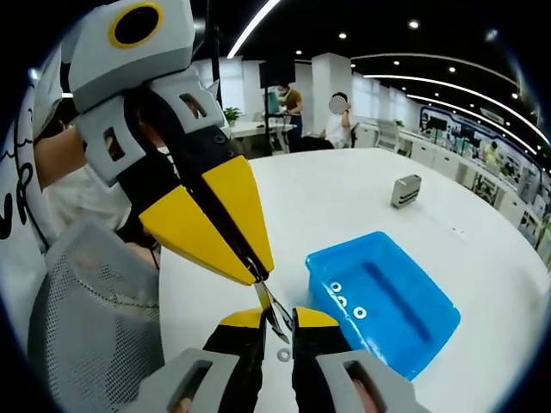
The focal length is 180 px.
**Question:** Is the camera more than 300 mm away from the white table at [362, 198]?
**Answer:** yes

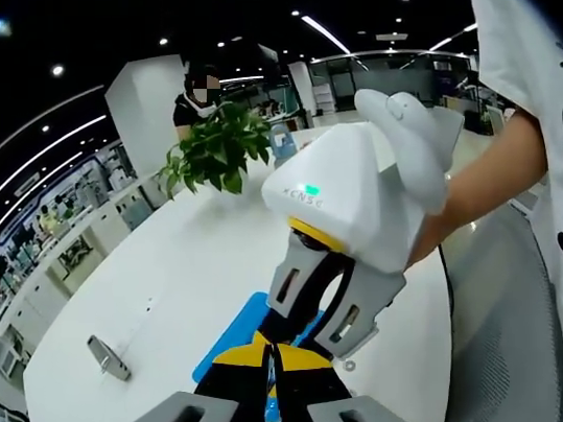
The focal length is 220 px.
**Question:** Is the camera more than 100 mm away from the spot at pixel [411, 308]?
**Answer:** yes

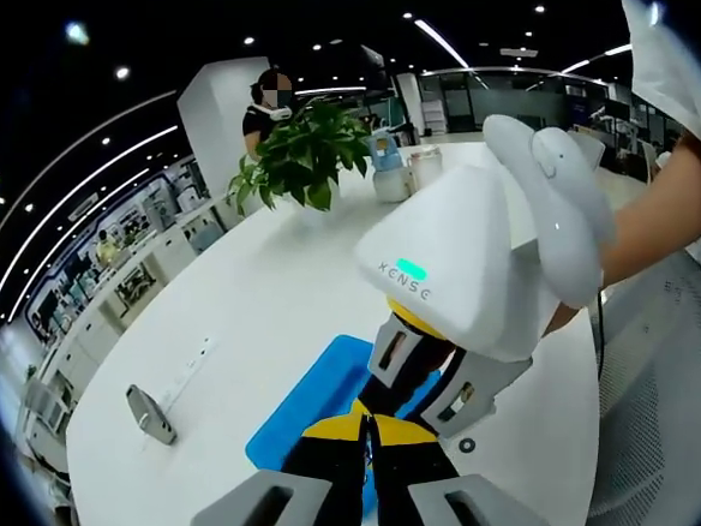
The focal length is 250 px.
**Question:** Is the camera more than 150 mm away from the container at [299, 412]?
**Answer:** yes

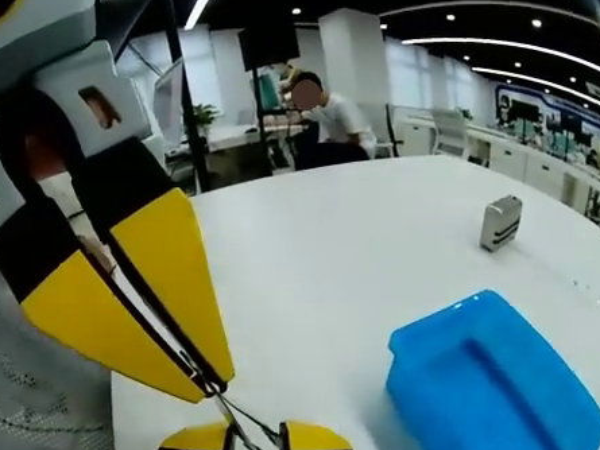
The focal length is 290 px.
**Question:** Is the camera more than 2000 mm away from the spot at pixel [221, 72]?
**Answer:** yes

